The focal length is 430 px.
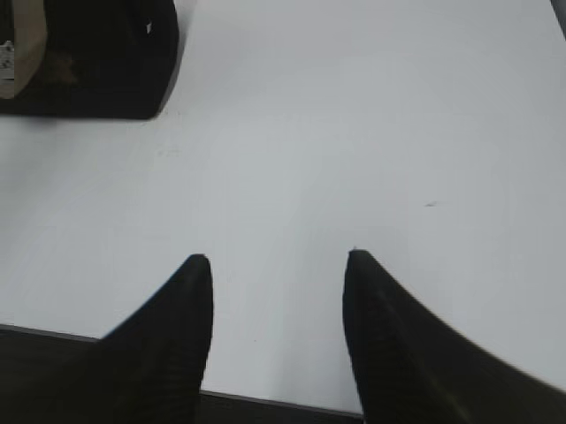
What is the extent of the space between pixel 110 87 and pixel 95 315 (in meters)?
0.21

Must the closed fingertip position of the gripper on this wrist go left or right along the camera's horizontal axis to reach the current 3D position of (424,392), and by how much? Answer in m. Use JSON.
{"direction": "right", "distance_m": 0.022}

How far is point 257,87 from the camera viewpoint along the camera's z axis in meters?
0.45

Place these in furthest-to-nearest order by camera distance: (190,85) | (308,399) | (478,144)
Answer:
1. (190,85)
2. (478,144)
3. (308,399)

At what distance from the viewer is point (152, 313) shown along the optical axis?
8.6cm

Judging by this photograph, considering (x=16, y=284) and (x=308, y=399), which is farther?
(x=16, y=284)

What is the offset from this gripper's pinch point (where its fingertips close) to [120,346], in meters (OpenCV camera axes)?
(-0.027, 0.000, -0.046)

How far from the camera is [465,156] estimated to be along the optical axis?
0.39m

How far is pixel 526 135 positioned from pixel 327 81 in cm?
19.7

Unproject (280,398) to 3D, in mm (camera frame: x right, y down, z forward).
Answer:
(-3, 132, 284)

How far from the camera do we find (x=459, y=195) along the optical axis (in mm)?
369

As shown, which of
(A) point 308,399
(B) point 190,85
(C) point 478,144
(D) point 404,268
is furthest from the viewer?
(B) point 190,85

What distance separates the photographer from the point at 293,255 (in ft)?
1.12

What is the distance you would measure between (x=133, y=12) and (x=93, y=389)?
392 millimetres

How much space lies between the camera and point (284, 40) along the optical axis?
1.636 feet

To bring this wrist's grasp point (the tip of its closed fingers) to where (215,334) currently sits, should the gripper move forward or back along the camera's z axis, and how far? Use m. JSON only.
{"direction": "forward", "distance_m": 0.187}

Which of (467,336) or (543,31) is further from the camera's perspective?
(543,31)

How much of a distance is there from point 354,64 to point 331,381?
32.5cm

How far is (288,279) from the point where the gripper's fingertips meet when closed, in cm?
21.2

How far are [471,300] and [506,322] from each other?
0.03m

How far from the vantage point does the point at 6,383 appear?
29.0 cm

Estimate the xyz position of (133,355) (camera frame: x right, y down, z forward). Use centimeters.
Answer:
(-2.5, 2.6, 7.2)

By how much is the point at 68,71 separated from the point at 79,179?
0.10 m

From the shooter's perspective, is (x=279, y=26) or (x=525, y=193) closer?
(x=525, y=193)

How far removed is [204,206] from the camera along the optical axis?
14.59 inches

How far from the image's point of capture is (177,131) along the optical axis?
1.384 feet

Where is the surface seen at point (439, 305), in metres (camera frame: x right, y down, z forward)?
(0.111, 0.079, 0.316)
